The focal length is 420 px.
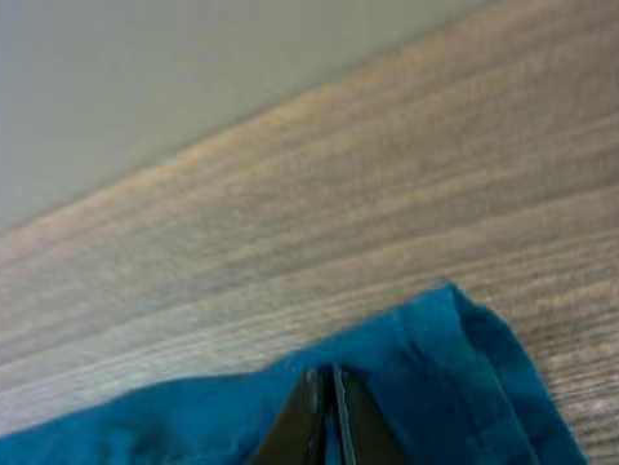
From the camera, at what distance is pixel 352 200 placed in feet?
0.525

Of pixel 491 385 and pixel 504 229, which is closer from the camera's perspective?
pixel 491 385

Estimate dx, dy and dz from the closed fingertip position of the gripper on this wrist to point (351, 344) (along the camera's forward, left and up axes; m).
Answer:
(0.034, -0.007, 0.000)

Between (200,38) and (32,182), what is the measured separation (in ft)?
0.430

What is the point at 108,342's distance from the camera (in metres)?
0.177

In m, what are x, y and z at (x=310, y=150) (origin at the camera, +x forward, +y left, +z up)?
(0.187, -0.001, 0.036)

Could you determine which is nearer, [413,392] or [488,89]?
[413,392]

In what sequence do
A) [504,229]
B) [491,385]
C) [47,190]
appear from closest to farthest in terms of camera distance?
1. [491,385]
2. [504,229]
3. [47,190]

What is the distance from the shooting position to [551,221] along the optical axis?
4.76 inches

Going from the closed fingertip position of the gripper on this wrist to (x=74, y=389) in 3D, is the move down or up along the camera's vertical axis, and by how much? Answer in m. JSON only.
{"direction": "down", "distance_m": 0.028}

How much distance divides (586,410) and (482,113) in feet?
0.350

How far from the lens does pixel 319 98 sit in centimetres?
20.5

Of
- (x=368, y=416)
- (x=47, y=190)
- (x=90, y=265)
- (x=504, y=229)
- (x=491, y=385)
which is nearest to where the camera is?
(x=368, y=416)

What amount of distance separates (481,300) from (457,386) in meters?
0.026

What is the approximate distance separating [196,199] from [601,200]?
164mm

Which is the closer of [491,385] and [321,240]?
[491,385]

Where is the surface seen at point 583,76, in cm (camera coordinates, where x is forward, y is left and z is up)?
(14.3, -9.9, 5.6)

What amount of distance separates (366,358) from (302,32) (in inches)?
5.46

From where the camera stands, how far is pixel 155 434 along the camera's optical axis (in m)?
0.143

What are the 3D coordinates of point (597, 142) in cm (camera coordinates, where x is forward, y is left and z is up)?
(12.8, -9.3, 2.9)

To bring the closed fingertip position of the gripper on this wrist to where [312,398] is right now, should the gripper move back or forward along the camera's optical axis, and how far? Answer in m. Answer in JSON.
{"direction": "back", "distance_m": 0.020}

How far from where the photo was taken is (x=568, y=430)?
0.303ft

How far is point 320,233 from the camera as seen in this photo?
0.520 ft

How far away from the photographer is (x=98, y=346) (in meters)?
0.179

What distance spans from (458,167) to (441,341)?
6.5 centimetres

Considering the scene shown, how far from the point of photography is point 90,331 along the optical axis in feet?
0.612

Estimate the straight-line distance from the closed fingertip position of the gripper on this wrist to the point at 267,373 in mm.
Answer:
47
